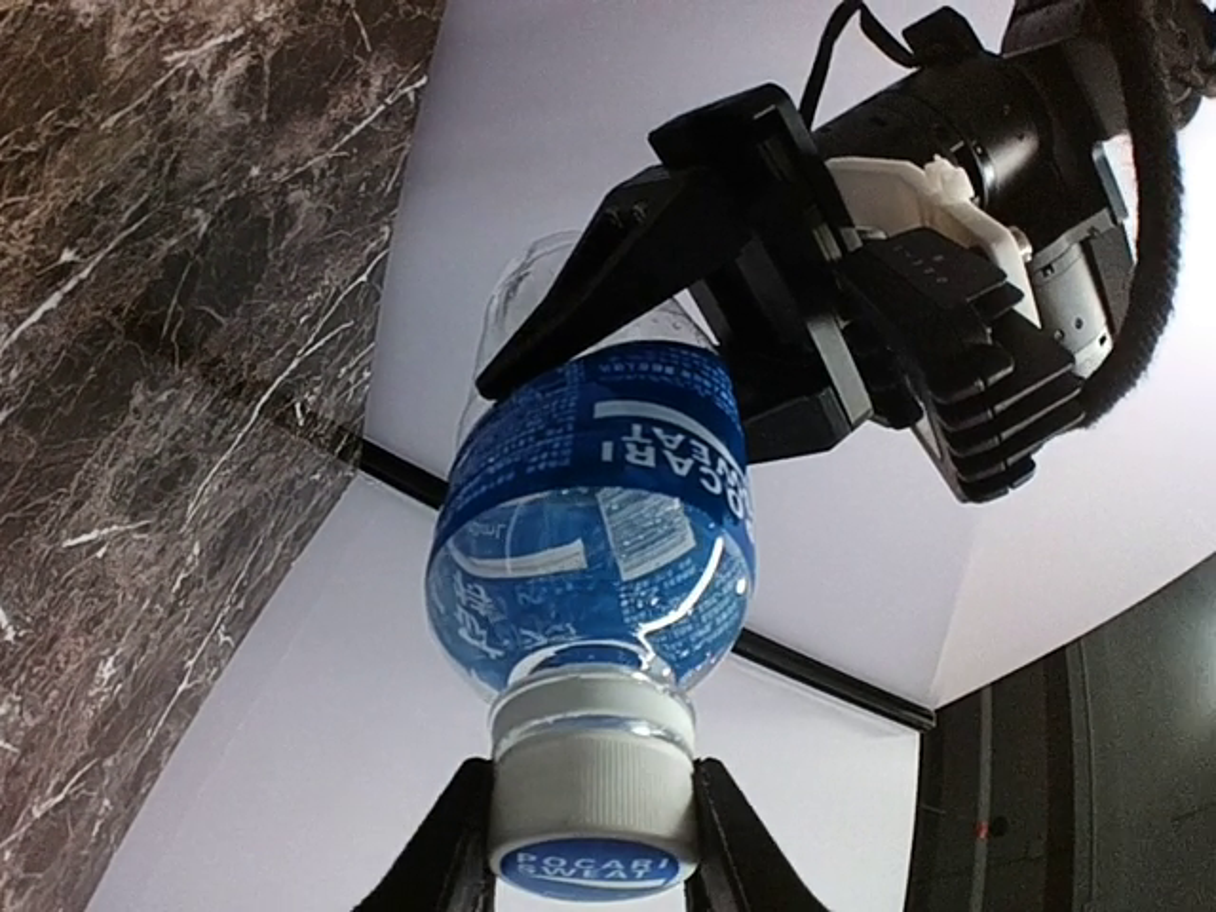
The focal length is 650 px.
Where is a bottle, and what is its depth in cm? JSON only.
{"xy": [593, 565], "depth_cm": 10.5}
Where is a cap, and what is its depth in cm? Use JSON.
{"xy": [593, 816], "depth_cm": 7.4}
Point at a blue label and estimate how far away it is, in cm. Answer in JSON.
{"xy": [559, 869], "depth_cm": 7.7}
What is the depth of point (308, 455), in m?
0.584
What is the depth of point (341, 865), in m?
0.544
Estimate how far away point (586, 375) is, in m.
0.129
